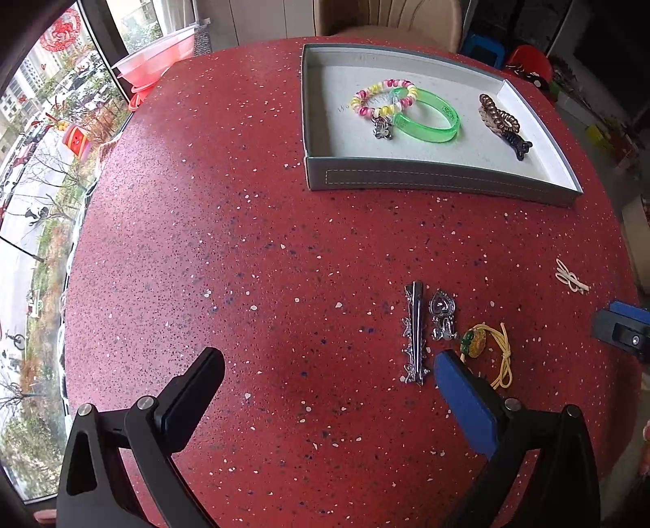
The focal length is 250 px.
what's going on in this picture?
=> a robot's gripper is over a speckled table by a window, with a few small trinkets lying on it and a shallow tray of bracelets at the far end.
Need depth of the silver bar hair clip @ (x=414, y=333) from the camera. [mm] Roughly is fine. Leave out the unit.
=> 136
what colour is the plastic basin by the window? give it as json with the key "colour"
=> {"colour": "pink"}
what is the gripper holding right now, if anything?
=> nothing, it looks empty
